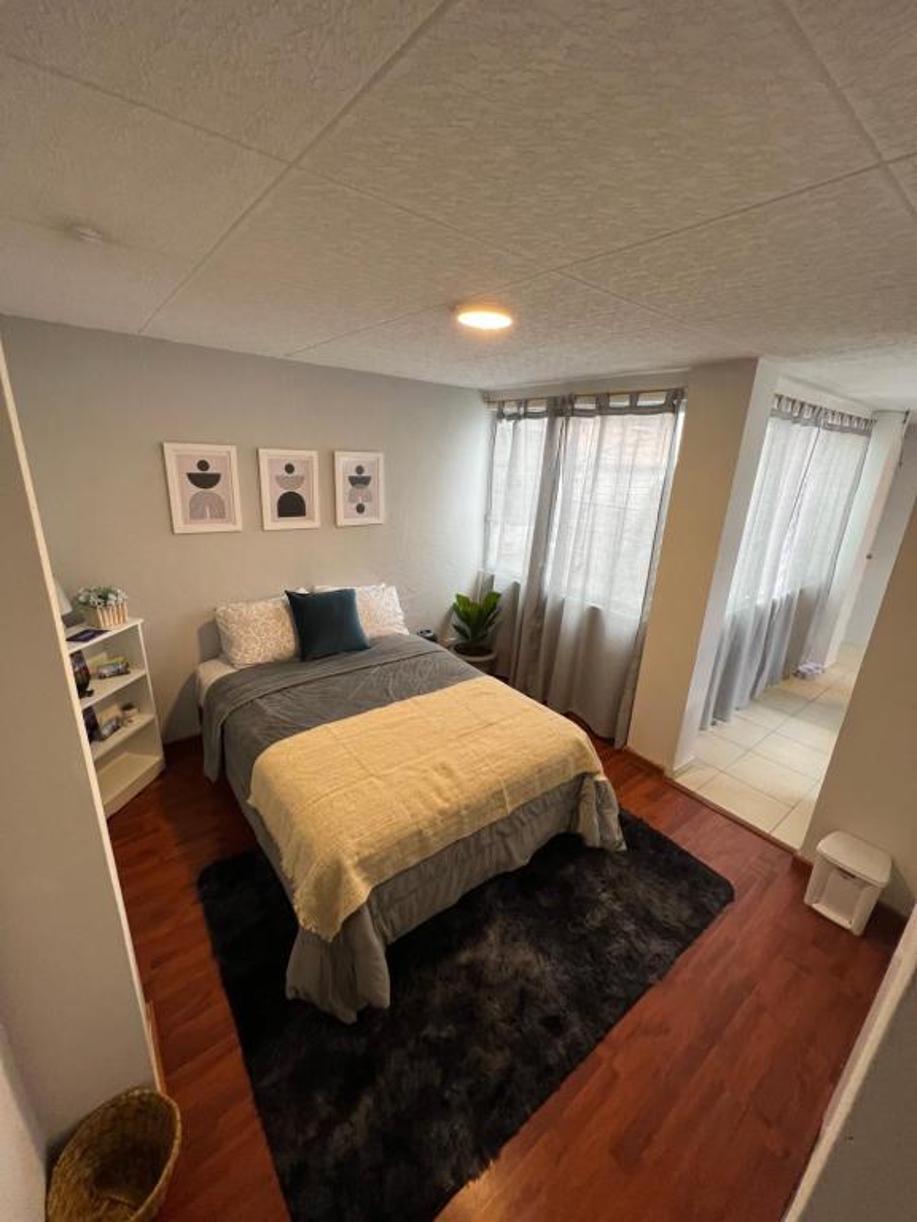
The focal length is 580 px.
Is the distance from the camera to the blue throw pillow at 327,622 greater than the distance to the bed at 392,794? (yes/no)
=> yes
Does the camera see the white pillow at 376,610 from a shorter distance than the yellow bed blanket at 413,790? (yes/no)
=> no
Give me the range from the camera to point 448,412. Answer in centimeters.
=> 332.4 centimeters
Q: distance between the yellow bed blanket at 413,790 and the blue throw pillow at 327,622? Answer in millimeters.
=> 1193 millimeters
